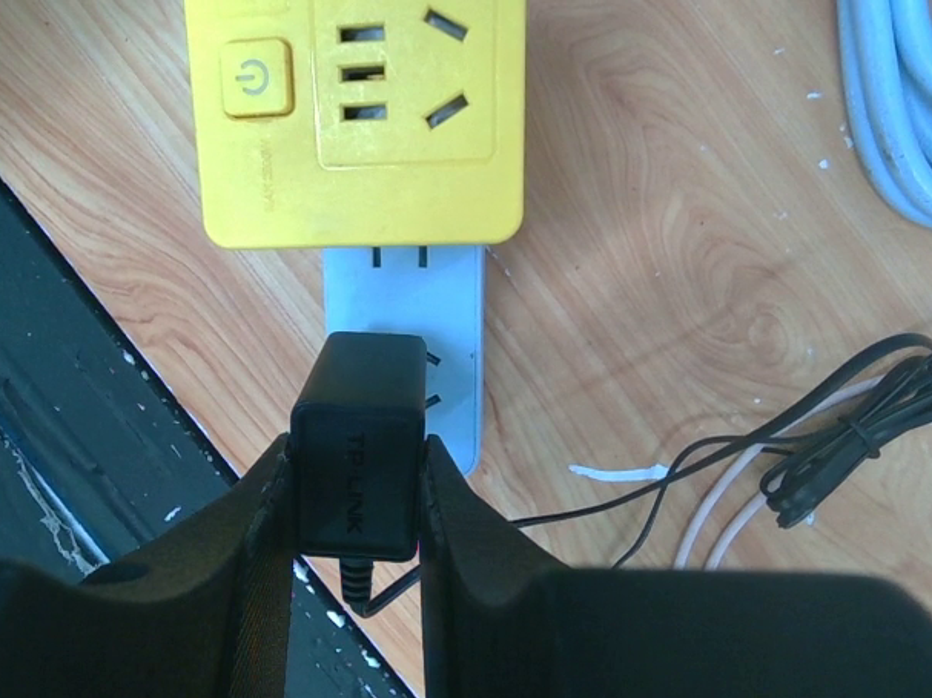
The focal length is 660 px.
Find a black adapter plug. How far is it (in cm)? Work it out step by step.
Position in the image: (360, 407)
Edge pixels: (289, 442), (424, 449)
Apparent size = sqrt((424 - 289)^2 + (449 - 442)^2) = 135 px
Real size: about 2.6 cm
Distance from the camera = focal length * real size / apparent size = 660 * 2.6 / 135 = 12.7 cm
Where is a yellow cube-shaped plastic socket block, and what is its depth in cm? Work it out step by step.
Position in the image: (360, 92)
Edge pixels: (197, 124), (522, 124)
Apparent size = 522 - 197 = 325 px
Real size: about 5.7 cm
Distance from the camera = focal length * real size / apparent size = 660 * 5.7 / 325 = 11.6 cm
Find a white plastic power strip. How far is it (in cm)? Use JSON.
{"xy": [415, 295], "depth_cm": 17.5}
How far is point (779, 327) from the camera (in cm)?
18.7
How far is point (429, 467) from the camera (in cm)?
12.1
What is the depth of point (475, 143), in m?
0.112
